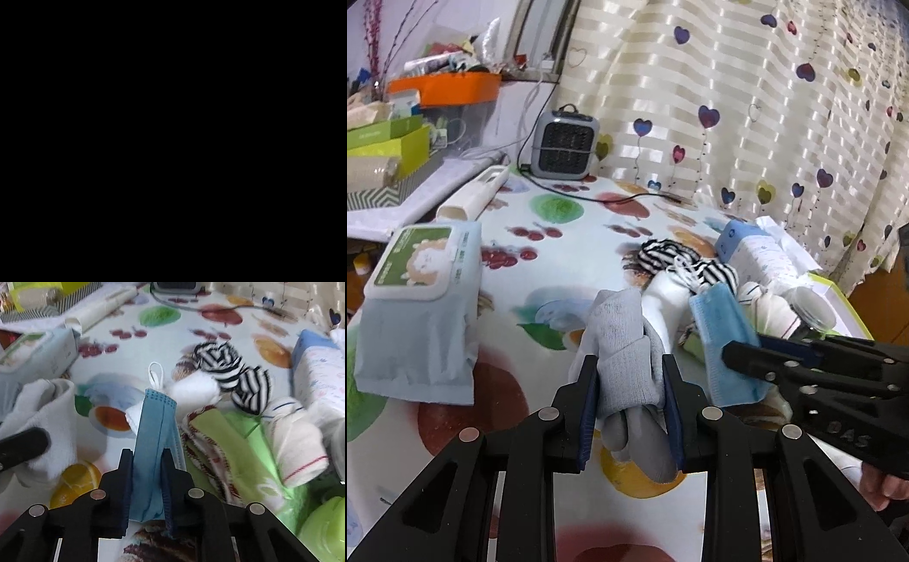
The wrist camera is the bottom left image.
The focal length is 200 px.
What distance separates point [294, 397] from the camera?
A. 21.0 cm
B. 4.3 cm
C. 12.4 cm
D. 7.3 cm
A. 21.0 cm
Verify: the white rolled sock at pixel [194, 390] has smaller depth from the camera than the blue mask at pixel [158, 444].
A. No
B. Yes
A. No
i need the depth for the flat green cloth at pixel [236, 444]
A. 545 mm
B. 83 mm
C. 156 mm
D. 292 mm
C. 156 mm
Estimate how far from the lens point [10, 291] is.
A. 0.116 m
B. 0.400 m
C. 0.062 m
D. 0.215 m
B. 0.400 m
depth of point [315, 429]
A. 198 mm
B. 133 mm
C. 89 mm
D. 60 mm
B. 133 mm
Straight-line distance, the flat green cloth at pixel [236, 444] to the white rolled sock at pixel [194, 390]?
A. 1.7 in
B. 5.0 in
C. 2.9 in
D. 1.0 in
C. 2.9 in
